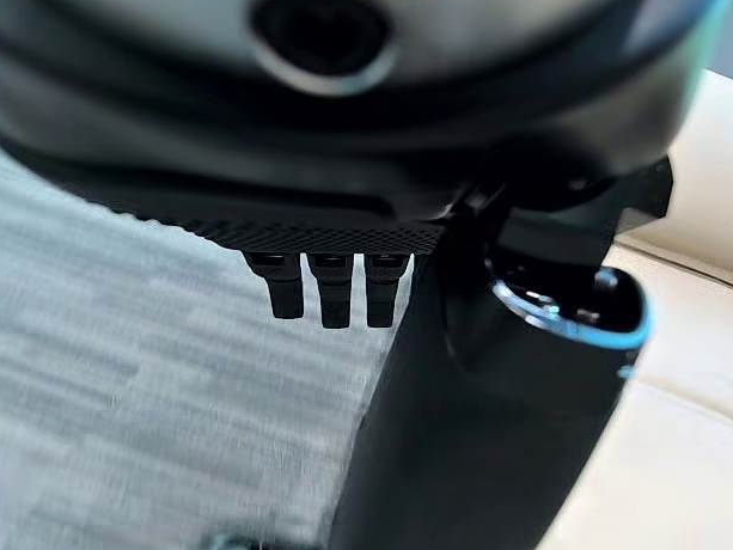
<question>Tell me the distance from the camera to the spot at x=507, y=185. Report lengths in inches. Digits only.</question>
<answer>2.4</answer>
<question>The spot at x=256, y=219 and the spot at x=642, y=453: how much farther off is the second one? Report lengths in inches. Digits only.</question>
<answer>4.3</answer>
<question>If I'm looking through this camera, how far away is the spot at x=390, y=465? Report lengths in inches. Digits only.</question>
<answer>3.2</answer>
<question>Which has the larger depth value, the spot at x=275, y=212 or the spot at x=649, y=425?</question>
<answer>spot at x=649, y=425</answer>
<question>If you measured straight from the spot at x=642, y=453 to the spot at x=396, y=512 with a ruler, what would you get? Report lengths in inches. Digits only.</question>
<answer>6.7</answer>
